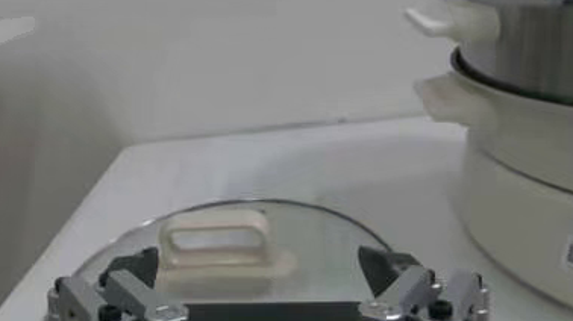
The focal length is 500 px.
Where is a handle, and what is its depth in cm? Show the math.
Position in the image: (457, 105)
Edges: (444, 121), (468, 88)
Size in pixels = √((468 - 444)² + (121 - 88)²) = 41 px
Actual size ≈ 2.9 cm
Depth = focal length · actual size / size in pixels = 500 · 2.9 / 41 = 35.4 cm
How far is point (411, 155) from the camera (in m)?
0.59
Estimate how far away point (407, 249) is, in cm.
42.1
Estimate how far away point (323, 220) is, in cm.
47.5
